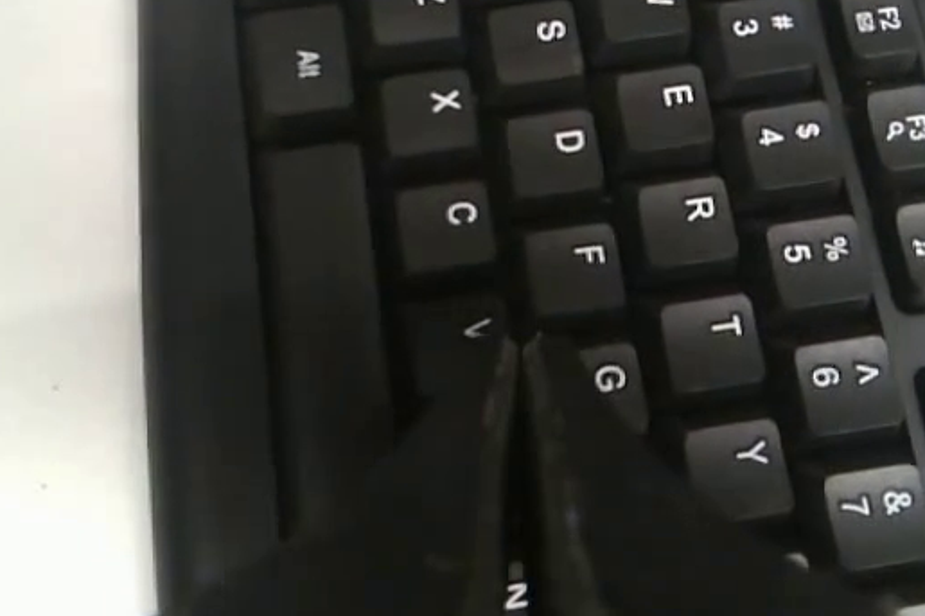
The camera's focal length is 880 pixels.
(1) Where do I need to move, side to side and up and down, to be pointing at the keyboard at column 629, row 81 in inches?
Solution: Move the gripper 0.8 inches right and 1.6 inches up.
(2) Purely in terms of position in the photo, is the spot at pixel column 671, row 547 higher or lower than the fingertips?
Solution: The spot at pixel column 671, row 547 is lower in the photo.
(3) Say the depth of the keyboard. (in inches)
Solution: The keyboard sits about 5.8 inches away.
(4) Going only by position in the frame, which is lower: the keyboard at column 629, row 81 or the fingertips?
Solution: The fingertips are lower in the frame.
